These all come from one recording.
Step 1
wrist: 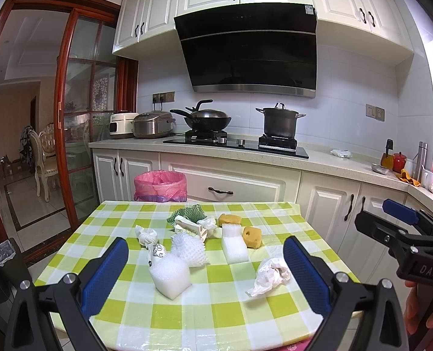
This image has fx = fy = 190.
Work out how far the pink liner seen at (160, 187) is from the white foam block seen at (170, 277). 18.8 inches.
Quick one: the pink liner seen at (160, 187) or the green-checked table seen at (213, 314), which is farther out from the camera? The pink liner.
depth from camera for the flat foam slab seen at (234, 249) 16.8 inches.
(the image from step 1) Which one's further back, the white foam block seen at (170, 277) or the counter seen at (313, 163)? The counter.
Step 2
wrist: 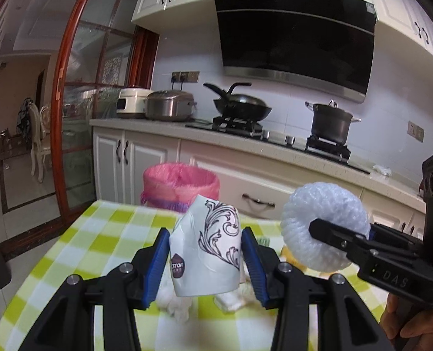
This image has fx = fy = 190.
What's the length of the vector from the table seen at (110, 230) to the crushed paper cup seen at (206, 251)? 14.5 inches.
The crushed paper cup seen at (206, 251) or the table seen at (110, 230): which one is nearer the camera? The crushed paper cup.
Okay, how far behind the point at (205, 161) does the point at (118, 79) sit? 20.9 inches.
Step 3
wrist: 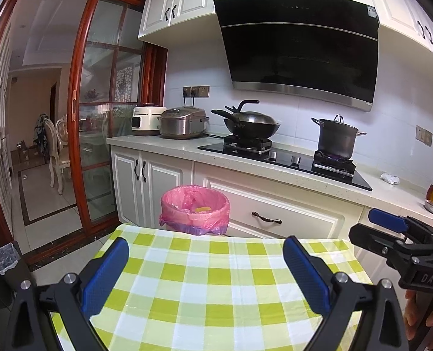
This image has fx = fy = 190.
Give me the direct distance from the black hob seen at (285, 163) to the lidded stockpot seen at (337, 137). 11.1 inches.
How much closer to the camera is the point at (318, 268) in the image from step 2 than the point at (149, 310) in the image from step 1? 5.0 inches.
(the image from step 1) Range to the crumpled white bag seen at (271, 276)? 11.9 inches.
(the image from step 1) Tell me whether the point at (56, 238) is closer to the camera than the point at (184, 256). Nope.
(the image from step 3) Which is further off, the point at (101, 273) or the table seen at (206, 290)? The table seen at (206, 290).
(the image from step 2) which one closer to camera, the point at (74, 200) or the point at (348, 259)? The point at (348, 259).
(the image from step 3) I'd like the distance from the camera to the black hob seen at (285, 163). 28.3 inches.
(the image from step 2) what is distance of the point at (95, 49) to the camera 37.5 inches.
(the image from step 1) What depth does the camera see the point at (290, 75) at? 39.5 inches.
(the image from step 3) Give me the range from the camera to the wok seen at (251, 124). 33.1 inches.
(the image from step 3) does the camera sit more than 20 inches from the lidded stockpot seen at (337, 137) Yep.
